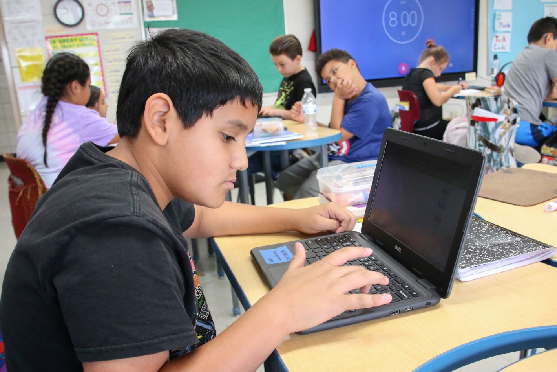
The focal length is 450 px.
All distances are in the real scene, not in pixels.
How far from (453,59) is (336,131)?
10.5 ft

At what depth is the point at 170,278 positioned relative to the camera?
559 mm

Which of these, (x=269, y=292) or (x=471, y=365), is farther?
(x=471, y=365)

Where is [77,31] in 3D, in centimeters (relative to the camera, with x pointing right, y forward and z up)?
(-167, 375, 128)

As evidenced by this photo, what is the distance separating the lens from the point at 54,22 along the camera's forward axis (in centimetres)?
369

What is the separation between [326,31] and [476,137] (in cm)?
249

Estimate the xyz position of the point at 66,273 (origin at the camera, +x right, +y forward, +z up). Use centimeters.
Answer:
(-25, 53, -10)

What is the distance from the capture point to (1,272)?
2755 millimetres

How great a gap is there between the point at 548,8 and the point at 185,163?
20.9 ft

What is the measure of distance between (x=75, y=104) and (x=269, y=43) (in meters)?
2.40

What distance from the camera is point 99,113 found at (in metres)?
2.93

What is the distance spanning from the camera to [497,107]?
244 centimetres

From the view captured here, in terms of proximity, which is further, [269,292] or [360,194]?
[360,194]

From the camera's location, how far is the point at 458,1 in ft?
16.3

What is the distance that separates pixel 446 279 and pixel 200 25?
3993 millimetres

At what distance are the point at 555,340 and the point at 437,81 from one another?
497 centimetres

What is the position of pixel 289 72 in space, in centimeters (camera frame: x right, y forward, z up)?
(9, 346, 88)

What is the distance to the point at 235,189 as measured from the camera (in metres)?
4.21

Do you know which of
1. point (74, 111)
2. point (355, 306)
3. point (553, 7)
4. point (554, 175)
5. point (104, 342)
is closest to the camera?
point (104, 342)

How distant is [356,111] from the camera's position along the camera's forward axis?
8.61 ft

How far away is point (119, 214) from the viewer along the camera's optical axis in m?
0.54

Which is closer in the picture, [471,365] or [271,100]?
[471,365]

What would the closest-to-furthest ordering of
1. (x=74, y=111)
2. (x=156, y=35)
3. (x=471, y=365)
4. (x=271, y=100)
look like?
(x=156, y=35), (x=471, y=365), (x=74, y=111), (x=271, y=100)
